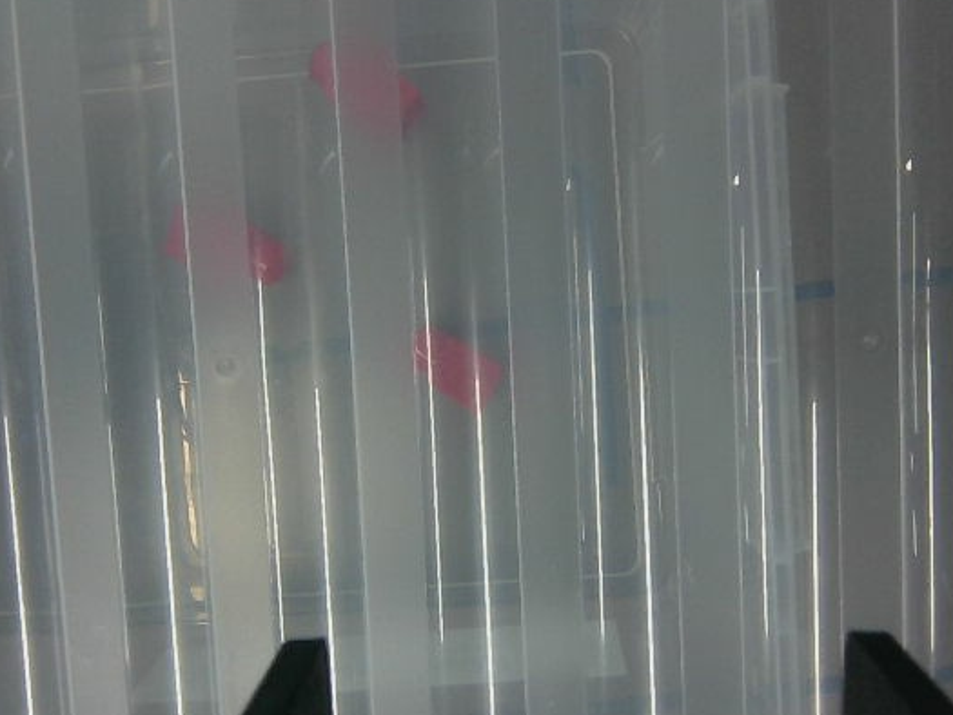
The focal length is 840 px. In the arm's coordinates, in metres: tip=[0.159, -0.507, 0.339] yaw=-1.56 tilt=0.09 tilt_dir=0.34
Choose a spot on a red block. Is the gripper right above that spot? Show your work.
Red block: pixel (461, 372)
Going straight down, the gripper lands at: (565, 499)
Error right in the image ≈ -0.038 m
Error up in the image ≈ 0.048 m
Image right, in the arm's axes = (cos(yaw), sin(yaw)) = (cos(-1.56), sin(-1.56)) = (0.011, -1.000)
Image up, in the arm's axes = (-sin(yaw), cos(yaw)) = (1.000, 0.011)
Move = error right × image right + error up × image up = -0.038 × (0.011, -1.000) + 0.048 × (1.000, 0.011) = (0.048, 0.039) m
New position = tip + move = (0.159, -0.507) + (0.048, 0.039) = (0.207, -0.468) m
Length of the move = √(0.048² + 0.039²) = 0.062 m
Lined up (within 0.02 m)? 0.062 ≥ 0.02, so no
